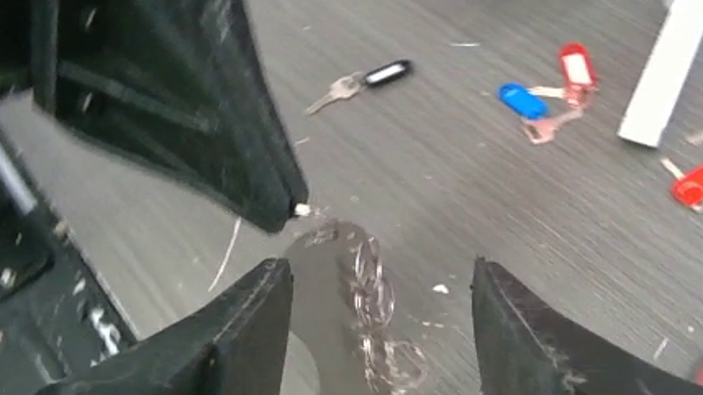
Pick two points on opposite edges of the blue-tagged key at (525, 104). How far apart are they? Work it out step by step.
Physical span ~ 4.5 cm
Opposite edges: (502, 87), (543, 117)
Span in pixels = sqrt((543 - 502)**2 + (117 - 87)**2) = 51 px
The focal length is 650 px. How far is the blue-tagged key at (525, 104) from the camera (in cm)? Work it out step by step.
Depth = focal length * physical span / span in pixels = 650 * 4.5 / 51 = 57.4 cm
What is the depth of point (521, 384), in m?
0.09
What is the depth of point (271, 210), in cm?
19.5
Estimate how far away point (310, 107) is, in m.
0.58
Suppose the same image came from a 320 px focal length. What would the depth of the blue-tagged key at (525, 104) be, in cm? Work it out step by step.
Depth = focal length * physical span / span in pixels = 320 * 4.5 / 51 = 28.2 cm
